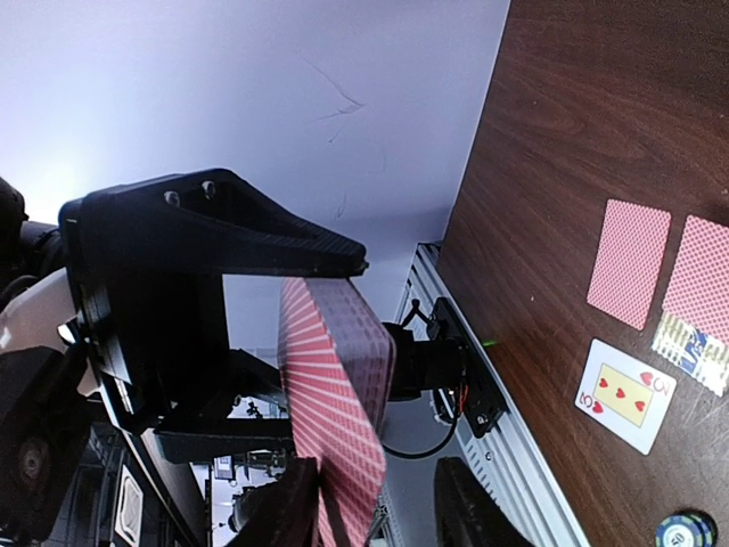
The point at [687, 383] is 0.000 metres above the table.
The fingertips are 0.230 metres off the table.
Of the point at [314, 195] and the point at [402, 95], the point at [402, 95] is lower.
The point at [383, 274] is 0.047 metres above the table.
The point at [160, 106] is 0.402 metres above the table.
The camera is 0.260 metres above the table.
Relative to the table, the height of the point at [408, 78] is 0.083 metres.
